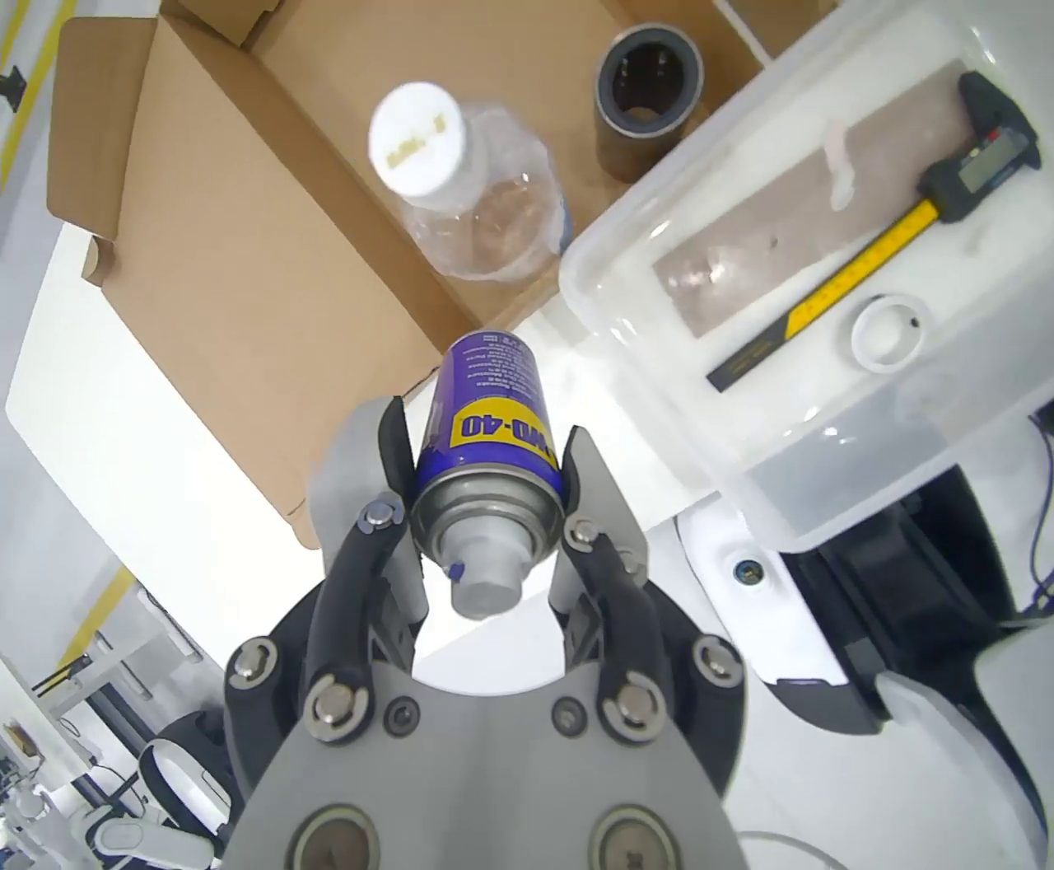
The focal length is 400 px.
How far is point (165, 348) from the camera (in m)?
0.369
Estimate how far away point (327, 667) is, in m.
0.065
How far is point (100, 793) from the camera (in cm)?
185.6
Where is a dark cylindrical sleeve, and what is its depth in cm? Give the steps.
Position in the image: (646, 91)
Endpoints: (595, 92), (693, 114)
Span in pixels = sqrt((693 - 595)^2 + (114 - 92)^2) = 100 px
True span ≈ 4.8 cm
Distance = focal length * true span / span in pixels = 400 * 4.8 / 100 = 19.2 cm
